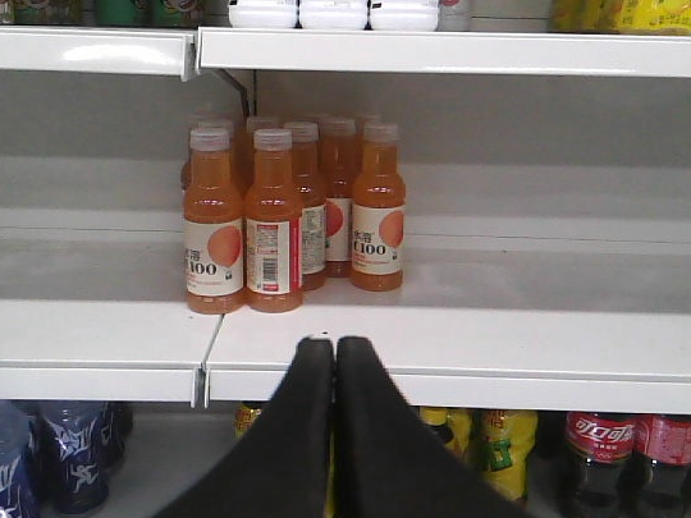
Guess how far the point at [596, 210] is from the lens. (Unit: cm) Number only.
89.8
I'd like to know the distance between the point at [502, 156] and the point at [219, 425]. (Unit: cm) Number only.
58.5
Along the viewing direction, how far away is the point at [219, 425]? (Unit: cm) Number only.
99.4
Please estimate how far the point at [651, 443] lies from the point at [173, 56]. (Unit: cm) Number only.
69.3
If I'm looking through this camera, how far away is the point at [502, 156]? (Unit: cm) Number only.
87.4
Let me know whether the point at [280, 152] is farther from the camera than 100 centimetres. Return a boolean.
False
